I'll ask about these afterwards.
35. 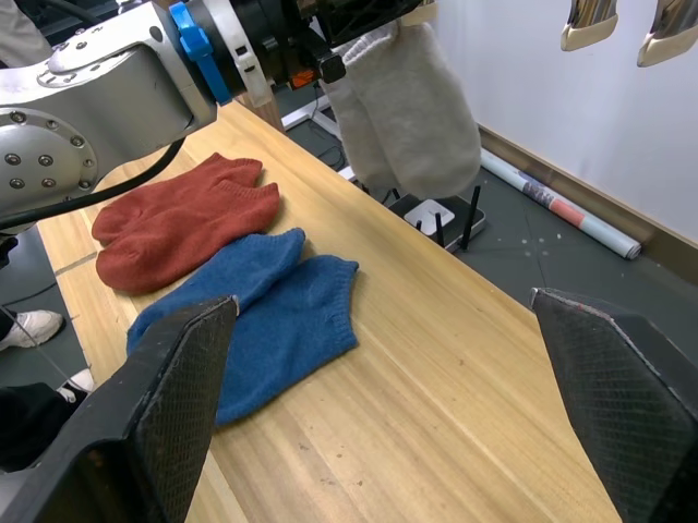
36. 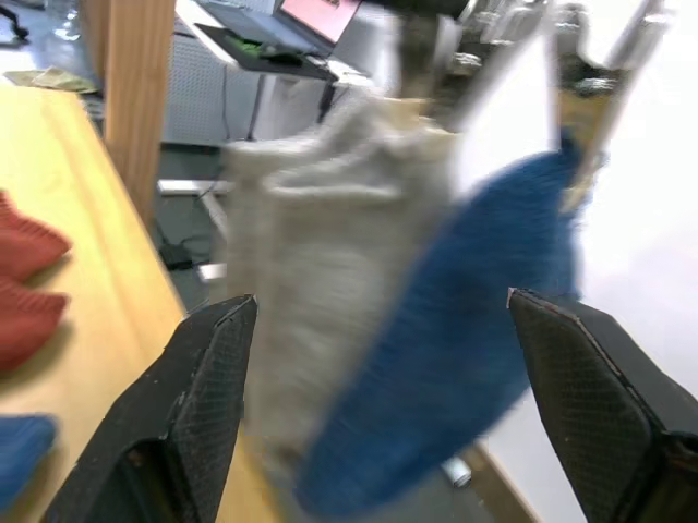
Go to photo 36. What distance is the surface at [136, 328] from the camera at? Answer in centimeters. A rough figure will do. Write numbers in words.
twenty-six centimetres

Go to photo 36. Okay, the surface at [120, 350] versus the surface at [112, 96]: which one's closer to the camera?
the surface at [120, 350]

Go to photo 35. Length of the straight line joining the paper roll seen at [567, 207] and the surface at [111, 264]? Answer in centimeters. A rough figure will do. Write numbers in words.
one hundred nine centimetres

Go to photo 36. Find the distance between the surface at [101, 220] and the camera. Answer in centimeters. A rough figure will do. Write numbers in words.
thirty-two centimetres

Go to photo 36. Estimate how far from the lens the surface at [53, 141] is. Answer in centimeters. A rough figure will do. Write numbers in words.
thirty-eight centimetres

